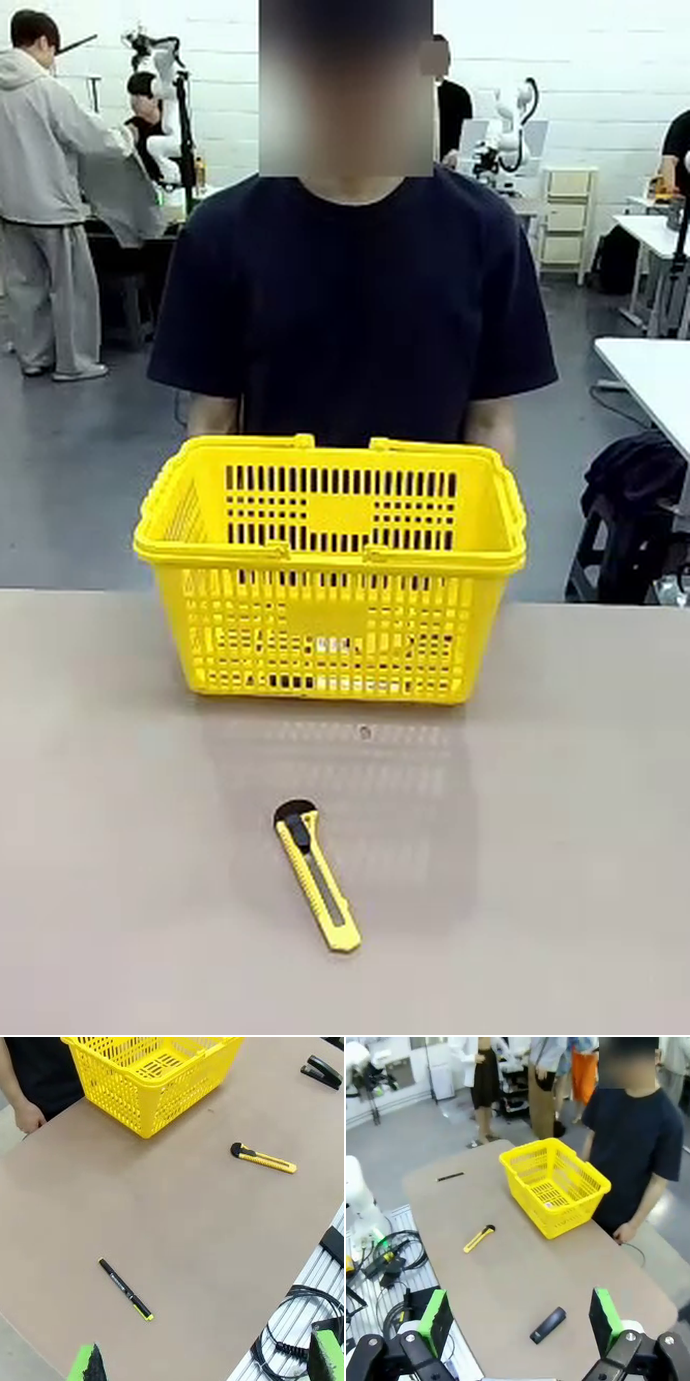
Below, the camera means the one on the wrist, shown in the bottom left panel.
Is the distance from the camera to pixel (209, 1311) greater than the distance to the knife near (262, 1160)? (Y/N)
Answer: N
As seen in the photo, which lies farther from the camera: pixel (74, 1302) or pixel (295, 1237)?
Answer: The farther one is pixel (295, 1237).
Could you estimate how far pixel (111, 1261) is from the camera? Roughly is fine.
Answer: 63 cm, roughly.
At what distance from the camera does pixel (161, 1364) appear? Roughly is fine.
Answer: I'd say 55 cm.
